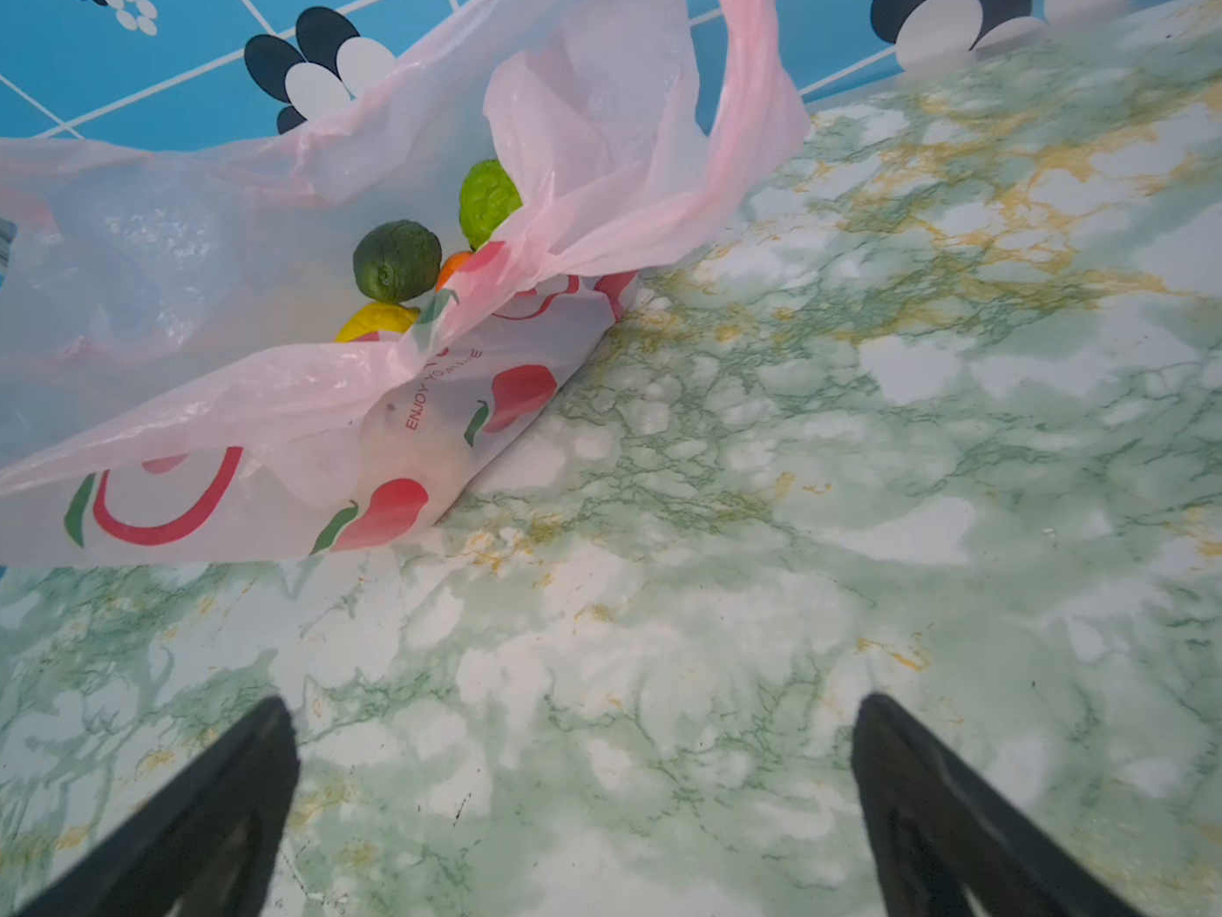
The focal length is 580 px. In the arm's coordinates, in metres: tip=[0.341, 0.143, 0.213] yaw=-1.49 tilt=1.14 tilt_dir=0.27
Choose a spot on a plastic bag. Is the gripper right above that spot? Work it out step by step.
Plastic bag: pixel (173, 427)
Where the gripper would land: (738, 812)
Error right in the image ≈ -0.153 m
Error up in the image ≈ 0.098 m
Image right, in the arm's axes = (cos(yaw), sin(yaw)) = (cos(-1.49), sin(-1.49)) = (0.081, -0.997)
Image up, in the arm's axes = (-sin(yaw), cos(yaw)) = (0.997, 0.081)
Move = error right * image right + error up * image up = -0.153 * (0.081, -0.997) + 0.098 * (0.997, 0.081) = (0.085, 0.160) m
New position = tip + move = (0.341, 0.143) + (0.085, 0.160) = (0.426, 0.303) m
Length of the move = sqrt(0.085^2 + 0.160^2) = 0.181 m
Lined up (within 0.02 m)? 0.181 >= 0.02, so no
